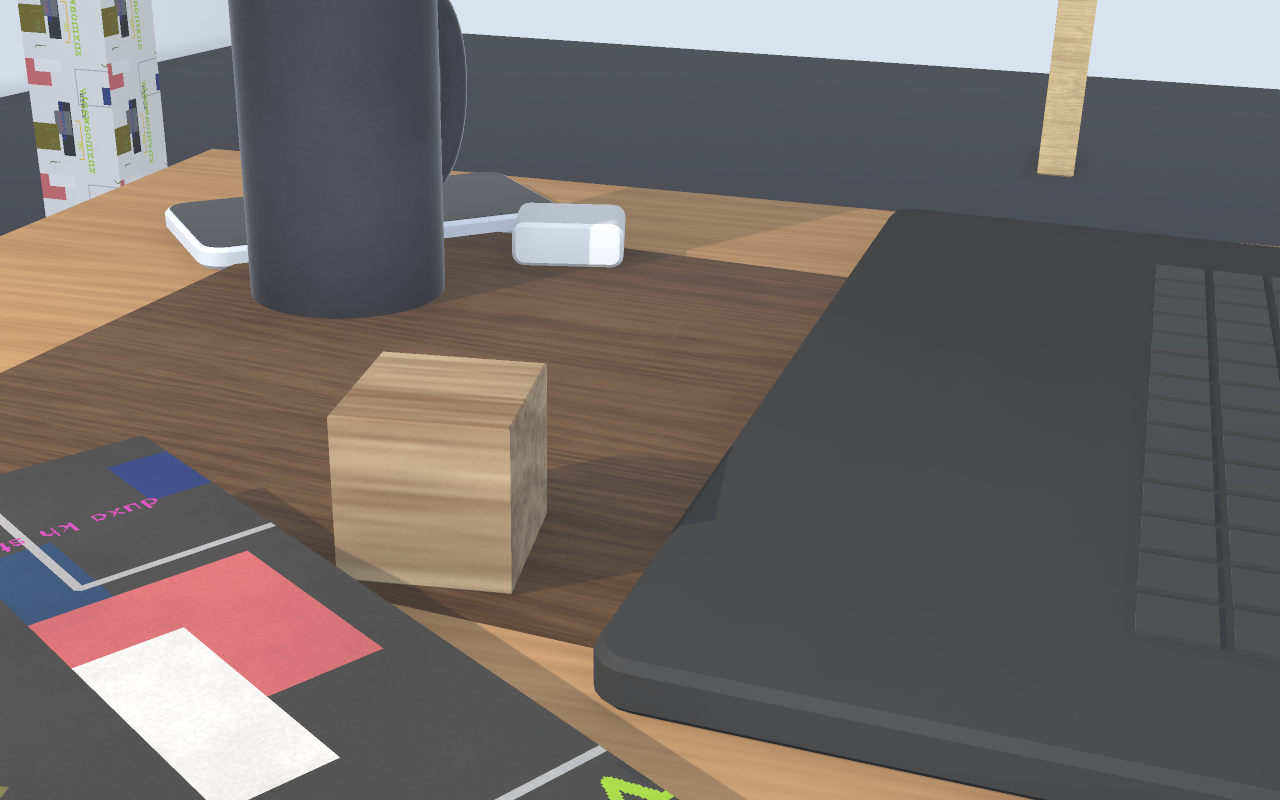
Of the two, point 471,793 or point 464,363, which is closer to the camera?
point 471,793

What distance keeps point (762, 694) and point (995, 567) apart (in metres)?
0.07

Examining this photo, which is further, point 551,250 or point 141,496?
point 551,250

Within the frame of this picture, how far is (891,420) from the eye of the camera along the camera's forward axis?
15.58 inches

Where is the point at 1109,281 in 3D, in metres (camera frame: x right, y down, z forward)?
(0.160, -0.040, 0.512)

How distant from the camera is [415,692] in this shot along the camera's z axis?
25.6 cm

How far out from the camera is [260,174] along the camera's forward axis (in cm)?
47.8

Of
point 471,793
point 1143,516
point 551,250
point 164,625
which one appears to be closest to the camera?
point 471,793

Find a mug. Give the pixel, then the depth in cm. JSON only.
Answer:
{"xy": [347, 150], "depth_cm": 46.8}

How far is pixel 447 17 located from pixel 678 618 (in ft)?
0.99

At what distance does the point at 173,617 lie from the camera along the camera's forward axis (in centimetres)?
27.7

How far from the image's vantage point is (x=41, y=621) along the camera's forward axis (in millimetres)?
274

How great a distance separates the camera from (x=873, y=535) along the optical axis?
1.099 feet

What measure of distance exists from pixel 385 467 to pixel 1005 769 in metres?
0.14

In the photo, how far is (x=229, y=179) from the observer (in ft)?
2.16

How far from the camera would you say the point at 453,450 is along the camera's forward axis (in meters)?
0.32

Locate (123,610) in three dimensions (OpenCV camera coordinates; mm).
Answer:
(-96, 39, 279)

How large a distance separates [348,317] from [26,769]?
0.27 meters
